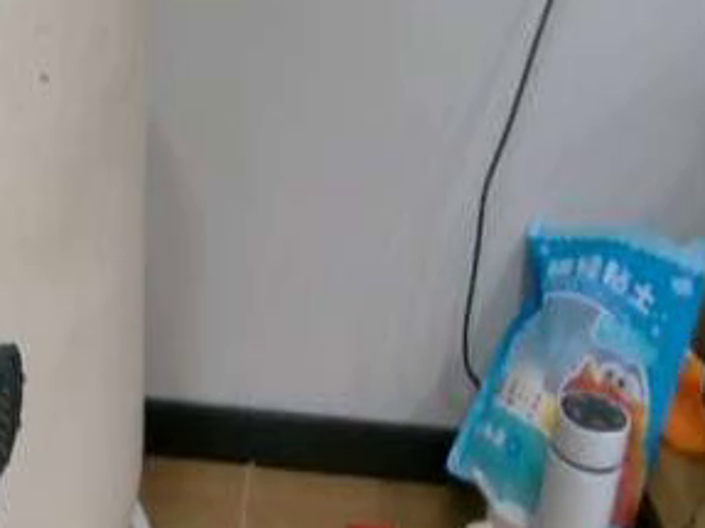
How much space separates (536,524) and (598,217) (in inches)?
12.62

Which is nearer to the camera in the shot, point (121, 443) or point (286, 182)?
point (121, 443)

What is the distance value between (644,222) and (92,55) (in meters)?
0.70

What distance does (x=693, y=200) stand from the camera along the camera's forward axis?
0.96 metres

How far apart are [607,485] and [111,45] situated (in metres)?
0.51

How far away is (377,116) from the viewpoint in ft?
3.02

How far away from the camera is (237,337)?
3.216ft

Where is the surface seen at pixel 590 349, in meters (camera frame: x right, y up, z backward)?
(0.247, -0.069, -0.849)

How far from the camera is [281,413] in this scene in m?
1.00

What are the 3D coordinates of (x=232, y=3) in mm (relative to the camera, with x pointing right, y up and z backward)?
(-134, 214, -886)

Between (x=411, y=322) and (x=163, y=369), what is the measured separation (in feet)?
1.03

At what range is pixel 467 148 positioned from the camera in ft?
3.06

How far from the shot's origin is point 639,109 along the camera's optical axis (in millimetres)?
931

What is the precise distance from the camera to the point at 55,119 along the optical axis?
0.45 m

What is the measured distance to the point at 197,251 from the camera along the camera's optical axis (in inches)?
37.50

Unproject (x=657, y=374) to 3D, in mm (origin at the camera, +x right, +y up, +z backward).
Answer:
(308, -86, -830)

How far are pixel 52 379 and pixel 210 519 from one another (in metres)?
0.47

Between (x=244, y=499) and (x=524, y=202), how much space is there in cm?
42.7

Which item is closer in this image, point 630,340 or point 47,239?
point 47,239

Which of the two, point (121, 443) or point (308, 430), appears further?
point (308, 430)

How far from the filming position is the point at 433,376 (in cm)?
100.3
